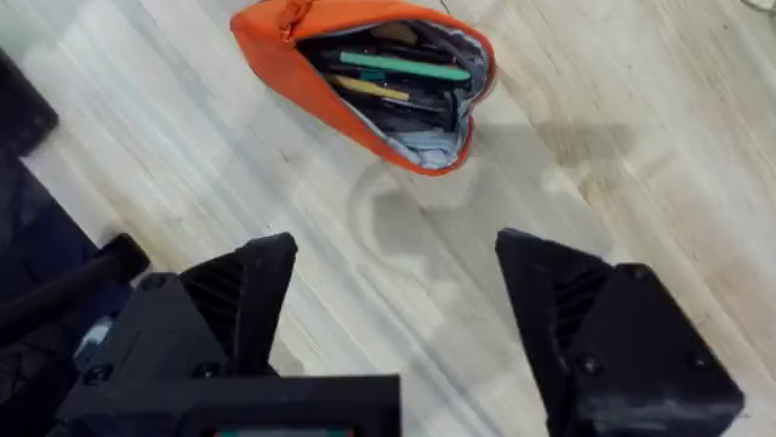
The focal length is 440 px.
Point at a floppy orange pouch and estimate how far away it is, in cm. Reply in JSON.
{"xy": [300, 35], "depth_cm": 33.3}
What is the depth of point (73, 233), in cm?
142.3
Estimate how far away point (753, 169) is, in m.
0.406
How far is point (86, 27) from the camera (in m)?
0.444
